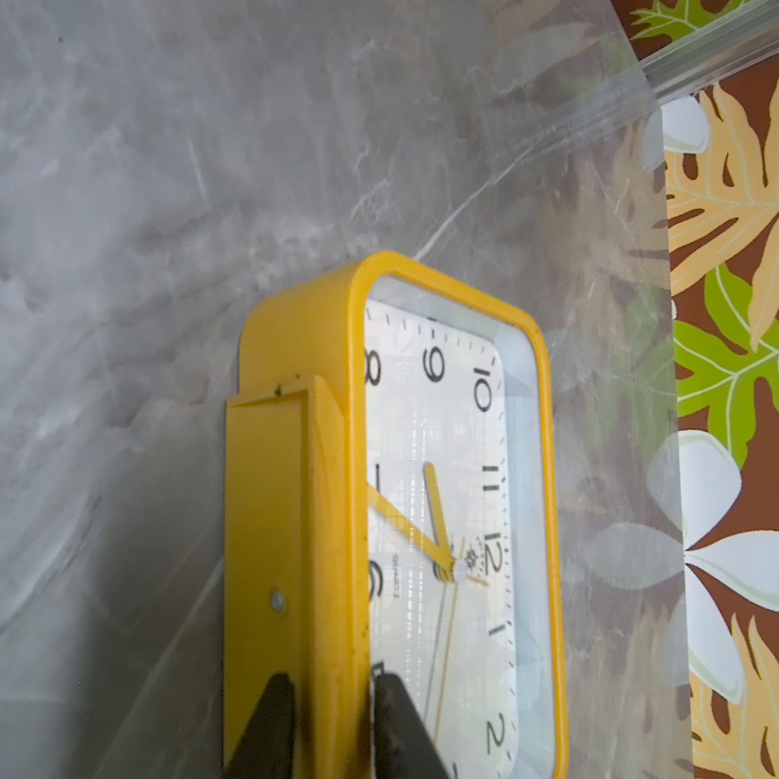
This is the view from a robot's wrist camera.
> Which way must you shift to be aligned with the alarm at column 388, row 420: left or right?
right
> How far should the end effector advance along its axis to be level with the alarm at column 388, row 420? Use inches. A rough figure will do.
roughly 2 in
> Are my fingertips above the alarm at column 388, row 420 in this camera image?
no
